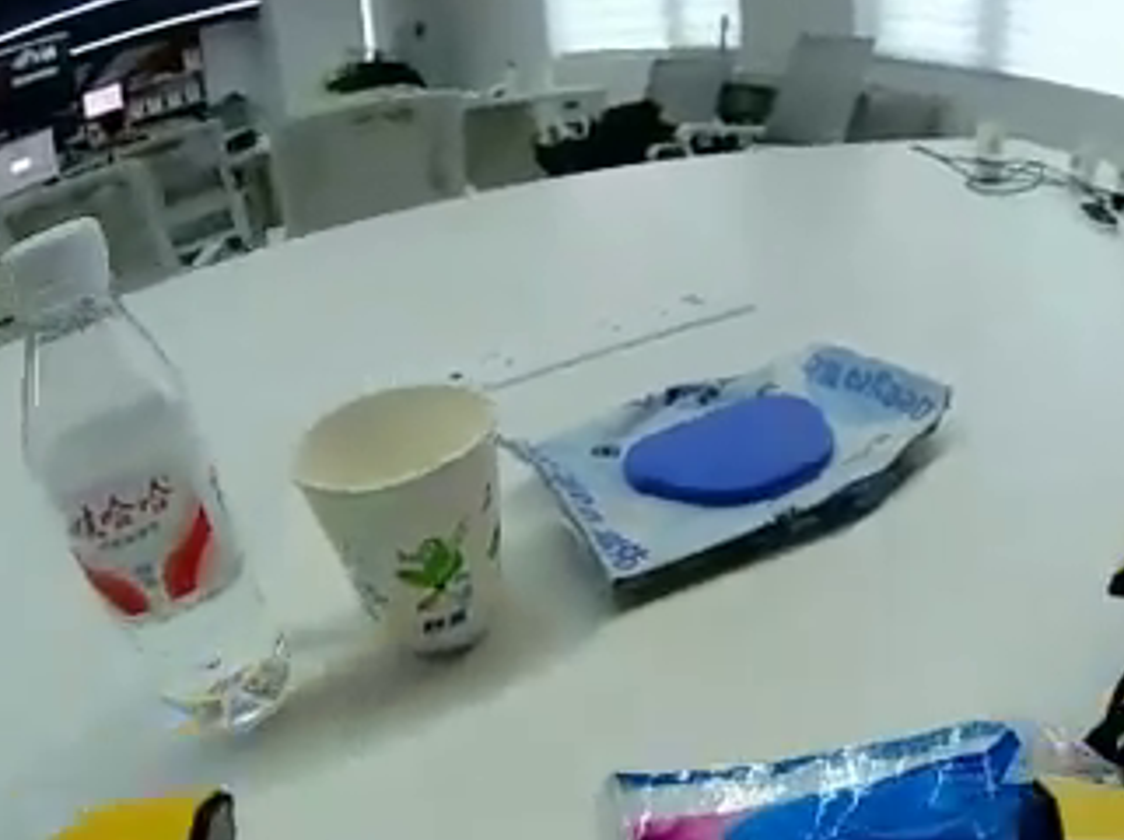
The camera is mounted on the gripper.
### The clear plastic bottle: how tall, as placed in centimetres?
17.0

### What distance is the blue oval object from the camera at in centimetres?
34.7

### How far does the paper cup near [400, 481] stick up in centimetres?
8.1

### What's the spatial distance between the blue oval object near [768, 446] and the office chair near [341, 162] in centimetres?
174.0

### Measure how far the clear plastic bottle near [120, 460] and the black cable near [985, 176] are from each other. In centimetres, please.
125.4

